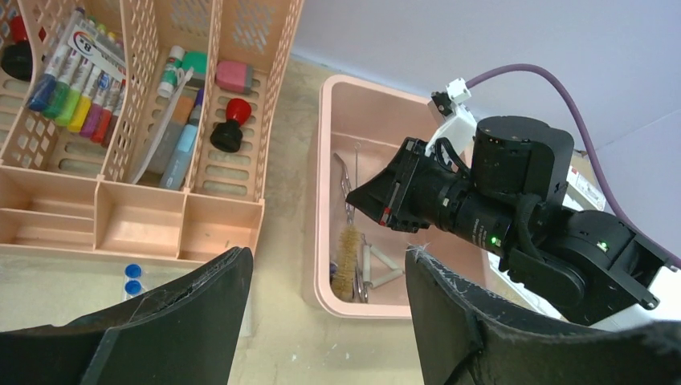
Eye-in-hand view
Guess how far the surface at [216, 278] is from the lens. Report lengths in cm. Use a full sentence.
In camera coordinates, the surface at [216, 278] has a depth of 10.6 cm.
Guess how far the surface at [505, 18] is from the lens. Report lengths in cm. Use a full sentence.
In camera coordinates, the surface at [505, 18] has a depth of 54.4 cm.
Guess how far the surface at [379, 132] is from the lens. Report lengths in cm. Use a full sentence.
In camera coordinates, the surface at [379, 132] has a depth of 53.2 cm.
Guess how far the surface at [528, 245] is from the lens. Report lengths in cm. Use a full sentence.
In camera coordinates, the surface at [528, 245] has a depth of 26.1 cm.
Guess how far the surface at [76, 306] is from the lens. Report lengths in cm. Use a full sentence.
In camera coordinates, the surface at [76, 306] has a depth of 36.3 cm.
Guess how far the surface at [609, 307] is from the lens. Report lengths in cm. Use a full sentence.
In camera coordinates, the surface at [609, 307] has a depth of 23.6 cm.
